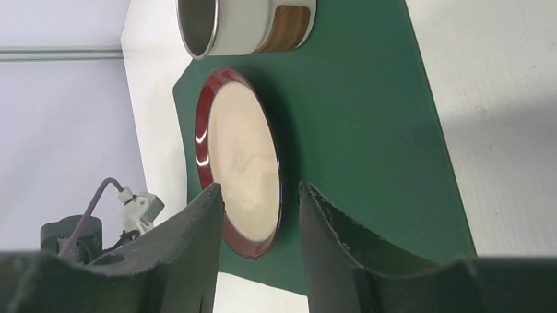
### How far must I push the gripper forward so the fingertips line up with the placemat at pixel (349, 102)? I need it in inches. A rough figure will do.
4 inches

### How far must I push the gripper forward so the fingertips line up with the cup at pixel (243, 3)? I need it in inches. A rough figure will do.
5 inches

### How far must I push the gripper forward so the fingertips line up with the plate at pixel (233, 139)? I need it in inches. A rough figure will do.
7 inches

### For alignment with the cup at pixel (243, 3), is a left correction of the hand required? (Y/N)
Y

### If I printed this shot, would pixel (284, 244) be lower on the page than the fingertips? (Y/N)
Y

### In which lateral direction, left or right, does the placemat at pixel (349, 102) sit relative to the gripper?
right

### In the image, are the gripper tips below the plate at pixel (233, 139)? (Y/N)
Y

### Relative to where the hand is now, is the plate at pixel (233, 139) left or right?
left

